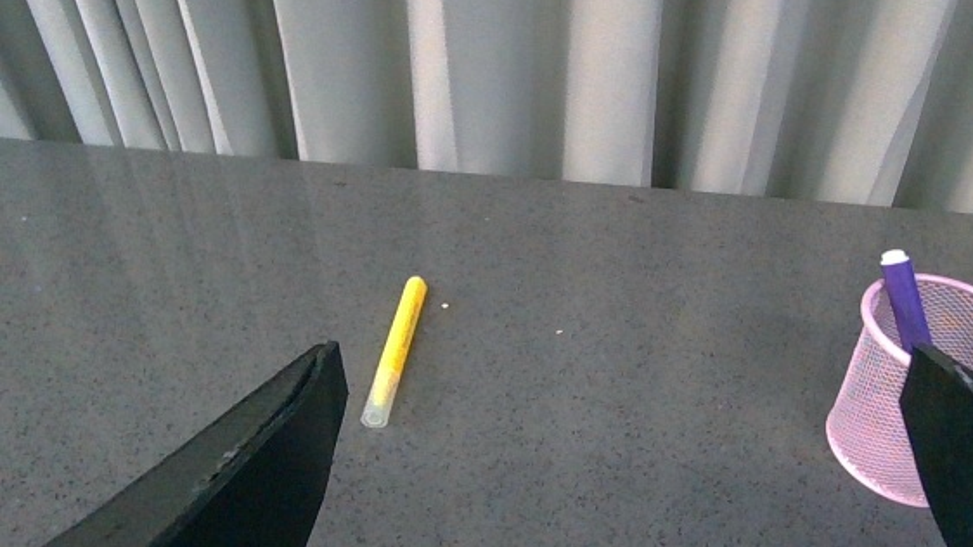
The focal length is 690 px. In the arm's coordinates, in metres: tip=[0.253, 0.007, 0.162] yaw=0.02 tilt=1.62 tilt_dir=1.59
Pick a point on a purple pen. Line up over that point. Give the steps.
Purple pen: pixel (902, 289)
Where the gripper would land: below the image
Offset right in the image ≈ 0.185 m
Offset up in the image ≈ 0.232 m
Image right, in the arm's axes = (cos(yaw), sin(yaw)) = (cos(0.02), sin(0.02)) = (1.000, 0.020)
Image up, in the arm's axes = (-sin(yaw), cos(yaw)) = (-0.020, 1.000)
Move = offset right × image right + offset up × image up = 0.185 × (1.000, 0.020) + 0.232 × (-0.020, 1.000) = (0.180, 0.236) m
New position = tip + move = (0.253, 0.007) + (0.180, 0.236) = (0.433, 0.243) m
Length of the move = √(0.180² + 0.236²) = 0.297 m
Lined up to begin with (within 0.02 m)? 0.297 ≥ 0.02, so no
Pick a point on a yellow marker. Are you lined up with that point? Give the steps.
Yellow marker: pixel (378, 405)
Where the gripper would land: below the image
Offset right in the image ≈ -0.106 m
Offset up in the image ≈ 0.236 m
Image right, in the arm's axes = (cos(yaw), sin(yaw)) = (cos(0.02), sin(0.02)) = (1.000, 0.020)
Image up, in the arm's axes = (-sin(yaw), cos(yaw)) = (-0.020, 1.000)
Move = offset right × image right + offset up × image up = -0.106 × (1.000, 0.020) + 0.236 × (-0.020, 1.000) = (-0.111, 0.234) m
New position = tip + move = (0.253, 0.007) + (-0.111, 0.234) = (0.142, 0.241) m
Length of the move = √((-0.111)² + 0.234²) = 0.259 m
Lined up (within 0.02 m)? 0.259 ≥ 0.02, so no
